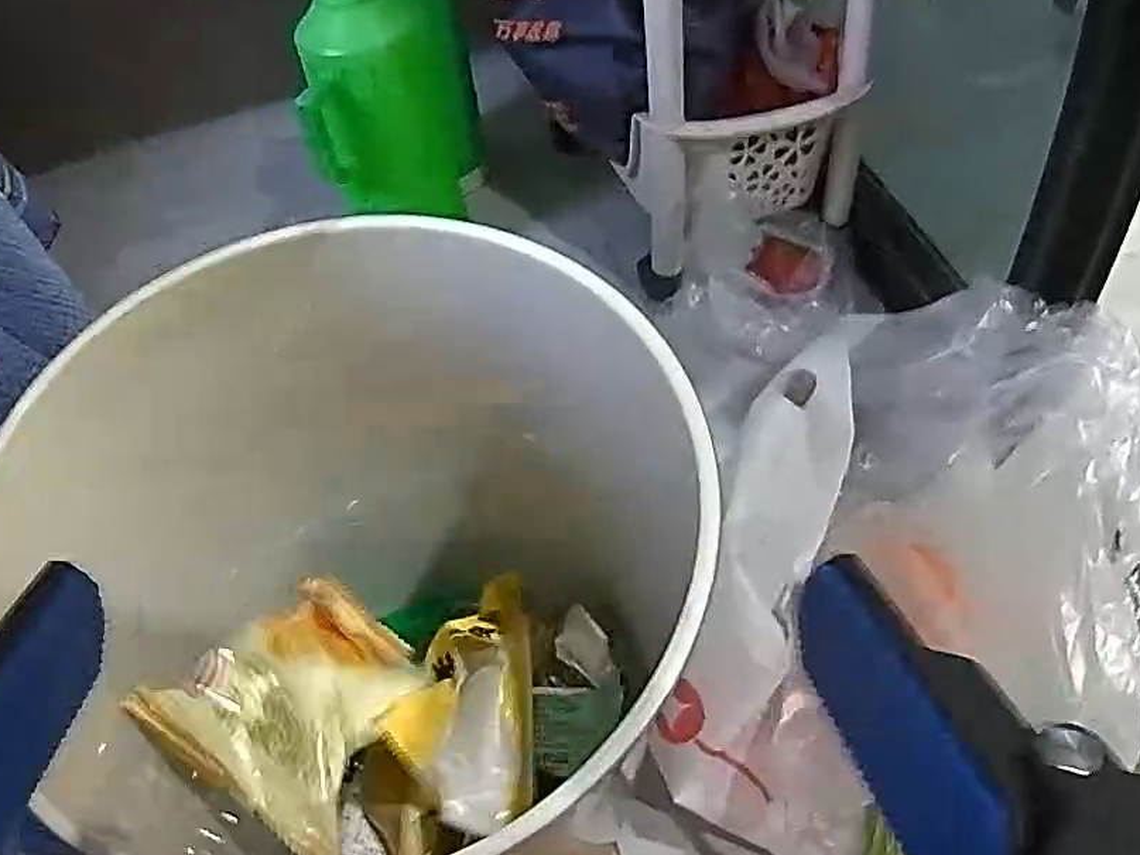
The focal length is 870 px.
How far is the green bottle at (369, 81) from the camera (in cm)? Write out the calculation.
Actual size ≈ 14.0 cm
Edges: (307, 85), (448, 78)
Size in the image = √((448 - 307)² + (85 - 78)²) = 141 px
Distance from the camera = focal length × actual size / size in the image = 870 × 14.0 / 141 = 86.4 cm
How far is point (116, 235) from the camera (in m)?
1.092
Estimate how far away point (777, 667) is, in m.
0.491
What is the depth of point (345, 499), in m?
0.347
